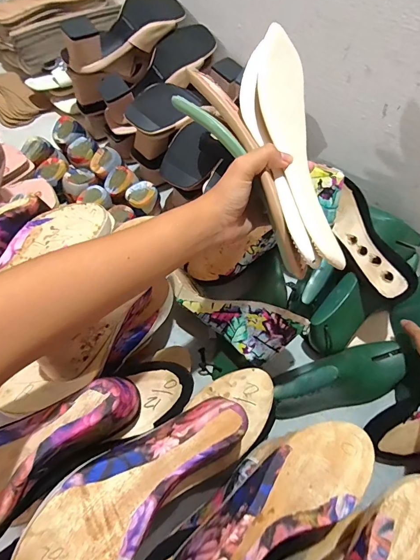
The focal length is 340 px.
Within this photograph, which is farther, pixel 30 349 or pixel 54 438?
pixel 54 438

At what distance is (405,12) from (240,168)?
315 mm

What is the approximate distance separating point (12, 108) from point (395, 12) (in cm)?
75.5

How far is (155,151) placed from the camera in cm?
61.0

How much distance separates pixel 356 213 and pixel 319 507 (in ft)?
1.313

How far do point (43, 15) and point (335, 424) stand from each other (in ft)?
3.097

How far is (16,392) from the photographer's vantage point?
0.398 meters

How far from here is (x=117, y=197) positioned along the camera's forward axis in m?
0.631

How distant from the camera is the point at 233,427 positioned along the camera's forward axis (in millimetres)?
323

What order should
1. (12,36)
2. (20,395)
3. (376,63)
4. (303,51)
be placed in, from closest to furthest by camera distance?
1. (20,395)
2. (376,63)
3. (303,51)
4. (12,36)

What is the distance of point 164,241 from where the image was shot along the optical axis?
0.951ft

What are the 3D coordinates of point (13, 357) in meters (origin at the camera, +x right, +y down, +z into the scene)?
(-0.130, 0.051, 0.231)

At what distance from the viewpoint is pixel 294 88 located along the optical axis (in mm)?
349

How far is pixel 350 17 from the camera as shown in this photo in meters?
0.446

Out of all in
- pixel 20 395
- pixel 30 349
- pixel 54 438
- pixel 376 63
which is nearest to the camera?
pixel 30 349

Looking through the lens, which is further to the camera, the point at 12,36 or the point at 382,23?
the point at 12,36

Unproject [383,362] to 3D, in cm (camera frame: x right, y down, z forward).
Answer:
(26.4, 12.5, 51.8)

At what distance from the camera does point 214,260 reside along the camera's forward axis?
561 mm

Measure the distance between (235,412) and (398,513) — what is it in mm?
161

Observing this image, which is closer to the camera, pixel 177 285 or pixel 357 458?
pixel 357 458

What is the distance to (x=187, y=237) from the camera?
301 mm

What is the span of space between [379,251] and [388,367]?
17.5 cm

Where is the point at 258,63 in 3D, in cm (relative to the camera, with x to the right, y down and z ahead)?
(4.6, -20.5, 31.9)
